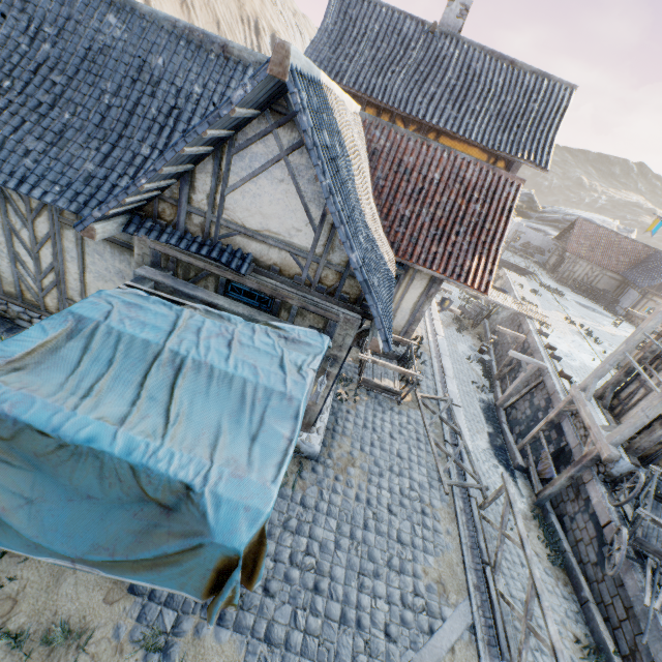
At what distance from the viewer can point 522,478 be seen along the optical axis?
1276 cm

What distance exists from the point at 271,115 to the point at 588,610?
12.8 m

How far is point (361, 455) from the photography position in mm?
7695

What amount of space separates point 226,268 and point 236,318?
42.7 inches

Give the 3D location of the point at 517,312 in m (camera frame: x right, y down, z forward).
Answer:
(11.54, -1.12, 20.45)

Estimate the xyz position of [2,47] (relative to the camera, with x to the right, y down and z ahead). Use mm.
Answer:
(-5775, -4993, 5820)

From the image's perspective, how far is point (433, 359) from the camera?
40.5 feet

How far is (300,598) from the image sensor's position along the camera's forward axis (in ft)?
16.7

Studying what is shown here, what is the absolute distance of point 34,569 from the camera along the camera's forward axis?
14.4ft

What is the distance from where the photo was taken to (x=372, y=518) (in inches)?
257

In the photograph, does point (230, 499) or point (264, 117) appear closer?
point (230, 499)

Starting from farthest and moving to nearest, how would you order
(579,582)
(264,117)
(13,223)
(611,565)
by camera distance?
(579,582) → (611,565) → (13,223) → (264,117)

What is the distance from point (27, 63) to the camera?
5.83m

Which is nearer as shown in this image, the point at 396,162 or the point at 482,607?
the point at 482,607

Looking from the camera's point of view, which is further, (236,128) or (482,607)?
(482,607)

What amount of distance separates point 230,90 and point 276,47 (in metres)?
3.15

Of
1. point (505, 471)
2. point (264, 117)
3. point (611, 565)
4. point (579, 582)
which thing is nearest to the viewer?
point (264, 117)

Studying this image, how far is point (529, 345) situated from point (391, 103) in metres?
14.2

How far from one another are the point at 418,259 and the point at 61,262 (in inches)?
335

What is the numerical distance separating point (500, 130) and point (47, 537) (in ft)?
53.5

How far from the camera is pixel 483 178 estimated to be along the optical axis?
10.2 metres

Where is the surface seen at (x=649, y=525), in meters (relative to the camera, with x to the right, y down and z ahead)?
(7.87, 4.82, 8.19)

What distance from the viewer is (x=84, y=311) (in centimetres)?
405
